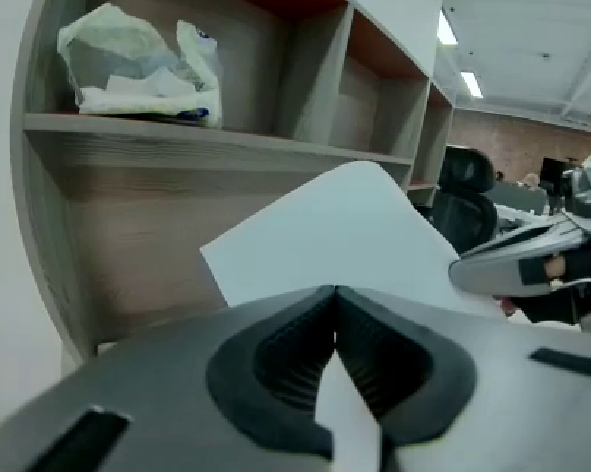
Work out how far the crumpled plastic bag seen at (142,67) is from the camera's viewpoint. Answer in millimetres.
It's about 139 millimetres away.
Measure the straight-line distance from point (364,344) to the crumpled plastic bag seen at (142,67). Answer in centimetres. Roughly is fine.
I'd say 25 centimetres.
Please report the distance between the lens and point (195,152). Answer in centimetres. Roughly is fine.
I'd estimate 29 centimetres.
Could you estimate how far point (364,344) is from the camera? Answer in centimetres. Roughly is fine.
Point (364,344) sits about 9 centimetres away.
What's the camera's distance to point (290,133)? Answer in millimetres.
312 millimetres, roughly.
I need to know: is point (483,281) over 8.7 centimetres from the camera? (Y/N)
Y.
